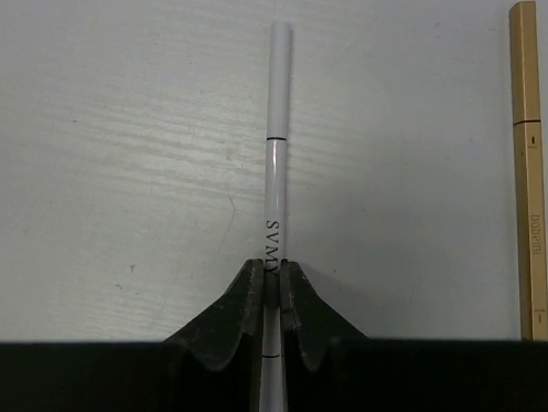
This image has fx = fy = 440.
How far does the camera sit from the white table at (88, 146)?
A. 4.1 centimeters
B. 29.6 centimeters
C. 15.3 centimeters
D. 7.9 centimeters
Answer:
C. 15.3 centimeters
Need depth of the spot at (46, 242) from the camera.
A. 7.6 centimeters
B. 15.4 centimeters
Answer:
B. 15.4 centimeters
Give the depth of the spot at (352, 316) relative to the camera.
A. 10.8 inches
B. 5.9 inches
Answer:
B. 5.9 inches
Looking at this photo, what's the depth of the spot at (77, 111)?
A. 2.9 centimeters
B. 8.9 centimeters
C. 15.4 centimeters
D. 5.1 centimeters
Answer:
C. 15.4 centimeters
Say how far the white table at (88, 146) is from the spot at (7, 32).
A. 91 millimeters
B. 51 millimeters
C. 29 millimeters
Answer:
B. 51 millimeters
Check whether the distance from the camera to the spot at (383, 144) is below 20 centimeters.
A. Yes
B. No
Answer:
A. Yes
